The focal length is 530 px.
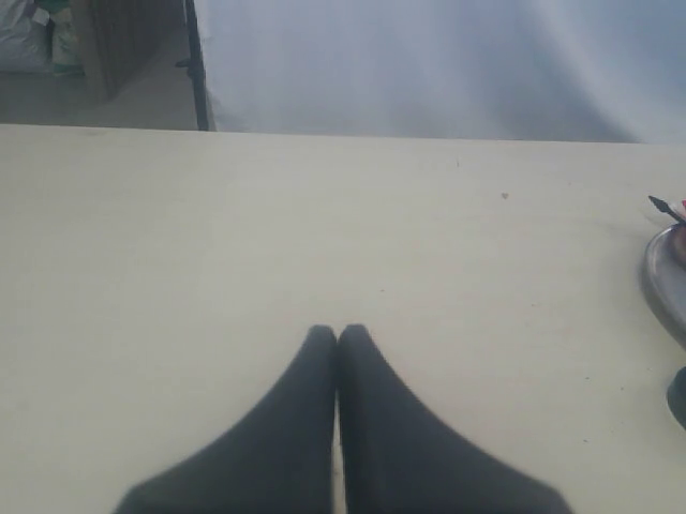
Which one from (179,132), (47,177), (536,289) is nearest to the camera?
(536,289)

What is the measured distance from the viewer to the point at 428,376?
13.76 inches

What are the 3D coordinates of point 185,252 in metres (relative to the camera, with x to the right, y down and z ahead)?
(-0.133, 0.016, 0.454)

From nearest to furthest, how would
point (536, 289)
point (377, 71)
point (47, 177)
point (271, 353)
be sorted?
point (271, 353) → point (536, 289) → point (47, 177) → point (377, 71)

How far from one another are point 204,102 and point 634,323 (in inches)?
25.75

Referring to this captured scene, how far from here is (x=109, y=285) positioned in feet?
1.366

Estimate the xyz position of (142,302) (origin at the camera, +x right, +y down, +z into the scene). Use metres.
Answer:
(-0.150, 0.052, 0.401)

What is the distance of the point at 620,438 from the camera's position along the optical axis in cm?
31.5

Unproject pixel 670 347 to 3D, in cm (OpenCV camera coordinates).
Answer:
(23.4, 8.1, 37.9)

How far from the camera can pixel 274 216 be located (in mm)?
506

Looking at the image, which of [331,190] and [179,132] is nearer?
[331,190]

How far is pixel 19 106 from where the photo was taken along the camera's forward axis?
2076mm

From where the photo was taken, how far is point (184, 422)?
0.314 m

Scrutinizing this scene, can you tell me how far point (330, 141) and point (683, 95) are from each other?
530mm

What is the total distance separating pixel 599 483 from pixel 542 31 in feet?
2.117

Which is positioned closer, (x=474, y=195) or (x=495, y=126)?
(x=474, y=195)

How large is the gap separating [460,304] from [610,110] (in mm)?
549

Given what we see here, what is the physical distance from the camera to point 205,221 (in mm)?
495

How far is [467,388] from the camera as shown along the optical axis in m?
0.343

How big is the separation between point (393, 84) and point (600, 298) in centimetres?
48.0

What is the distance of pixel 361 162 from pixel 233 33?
299 mm

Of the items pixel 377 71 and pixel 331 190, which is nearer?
pixel 331 190

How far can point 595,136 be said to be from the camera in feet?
2.702
